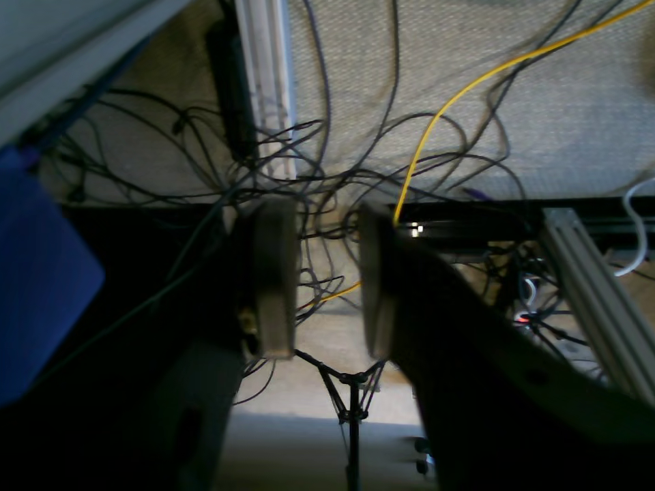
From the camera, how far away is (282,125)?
642 mm

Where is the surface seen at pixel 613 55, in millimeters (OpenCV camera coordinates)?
(442, -294, 575)

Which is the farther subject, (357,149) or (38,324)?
(357,149)

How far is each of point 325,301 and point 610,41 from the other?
776 millimetres

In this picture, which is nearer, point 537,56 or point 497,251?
point 537,56

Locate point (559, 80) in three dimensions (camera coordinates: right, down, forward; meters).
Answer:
(0.376, -0.268, 0.607)

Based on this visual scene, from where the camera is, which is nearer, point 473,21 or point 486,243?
point 473,21

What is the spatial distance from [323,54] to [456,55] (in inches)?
8.26

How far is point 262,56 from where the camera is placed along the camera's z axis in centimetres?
56.6

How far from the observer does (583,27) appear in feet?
1.81

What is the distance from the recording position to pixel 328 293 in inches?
38.75

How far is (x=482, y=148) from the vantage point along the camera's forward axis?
0.70 m

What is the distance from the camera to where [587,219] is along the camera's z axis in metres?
0.73

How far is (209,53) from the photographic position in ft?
1.90

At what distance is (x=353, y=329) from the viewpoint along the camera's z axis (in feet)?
3.63

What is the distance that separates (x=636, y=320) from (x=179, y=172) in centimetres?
83.8

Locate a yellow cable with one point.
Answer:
(469, 87)

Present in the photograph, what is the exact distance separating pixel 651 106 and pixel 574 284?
0.33 metres
